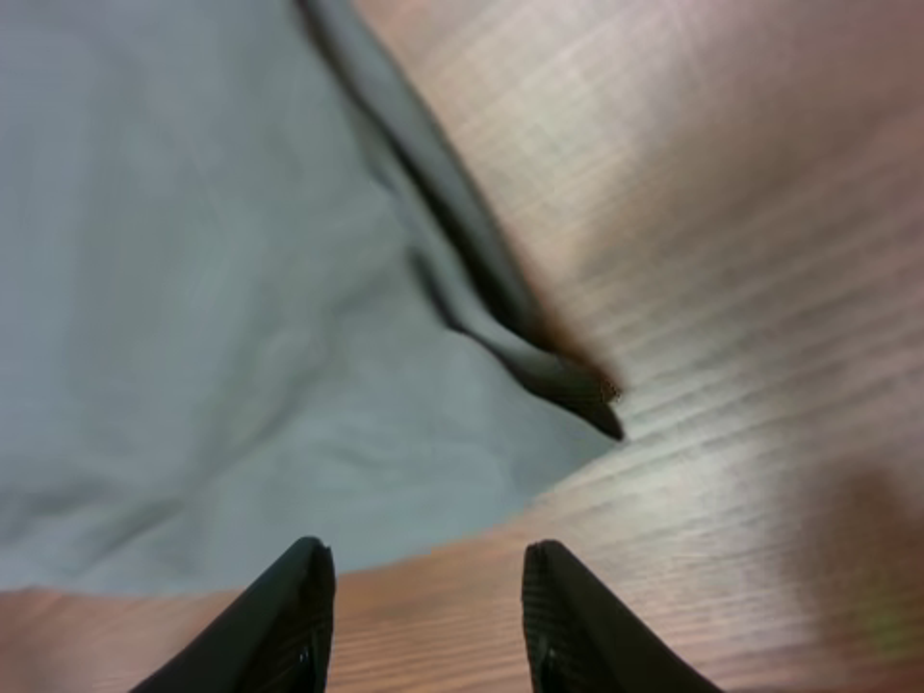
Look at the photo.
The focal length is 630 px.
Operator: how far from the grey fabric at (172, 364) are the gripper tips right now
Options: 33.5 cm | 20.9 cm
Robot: 20.9 cm
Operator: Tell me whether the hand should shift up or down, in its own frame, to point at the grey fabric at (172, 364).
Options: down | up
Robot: down
